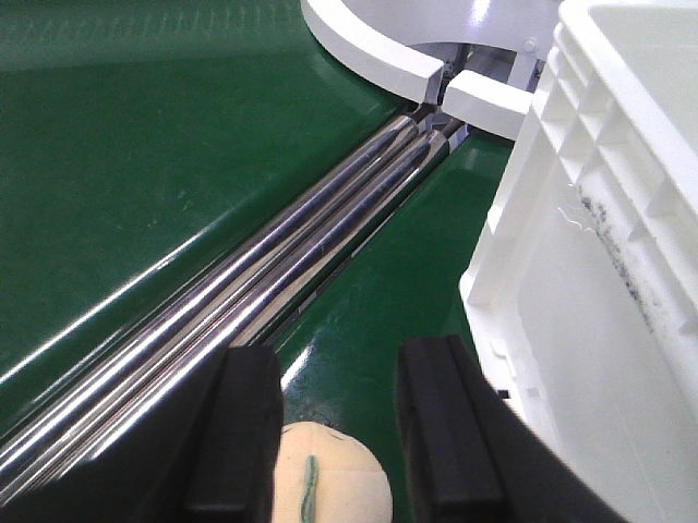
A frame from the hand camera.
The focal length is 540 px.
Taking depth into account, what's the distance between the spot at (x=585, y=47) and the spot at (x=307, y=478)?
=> Just about 0.234 meters.
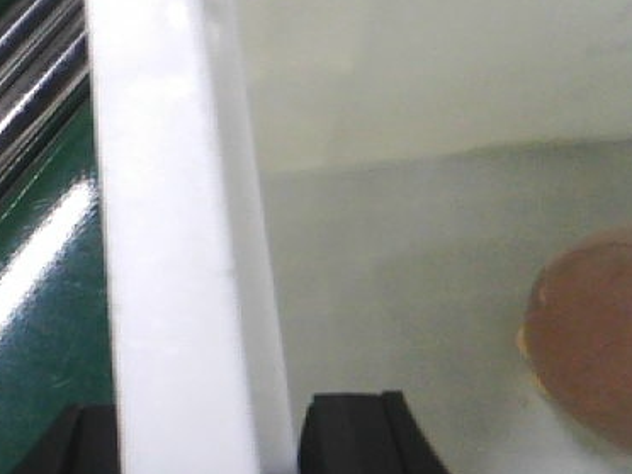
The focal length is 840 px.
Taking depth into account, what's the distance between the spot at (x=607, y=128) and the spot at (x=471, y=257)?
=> Just about 0.075 meters.
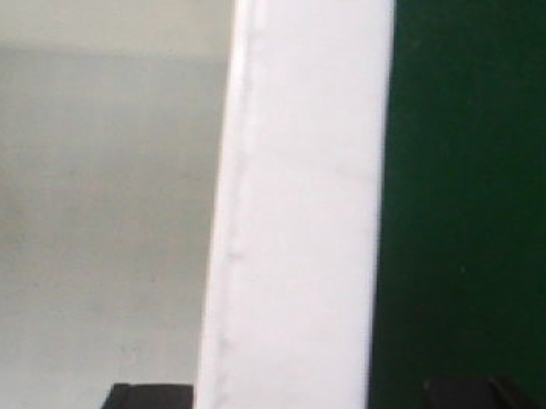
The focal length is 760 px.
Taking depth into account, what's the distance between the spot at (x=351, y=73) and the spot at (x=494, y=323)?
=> Just about 0.309 meters.
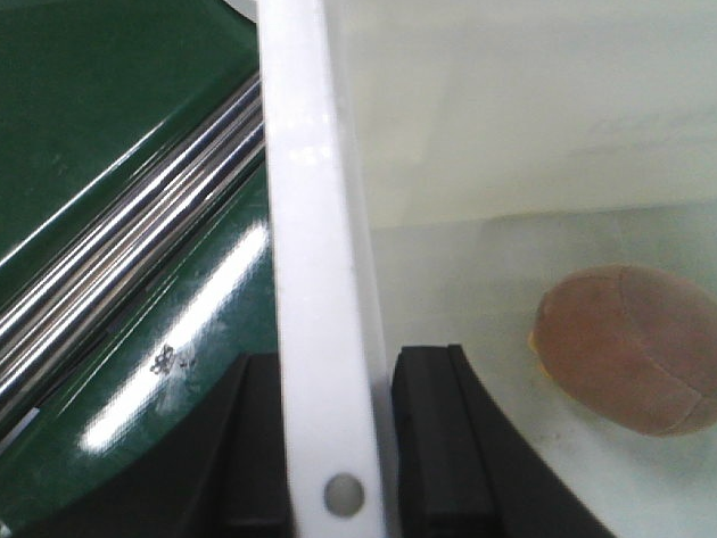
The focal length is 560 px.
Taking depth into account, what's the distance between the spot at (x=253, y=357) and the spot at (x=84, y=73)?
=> Just about 0.573 meters.
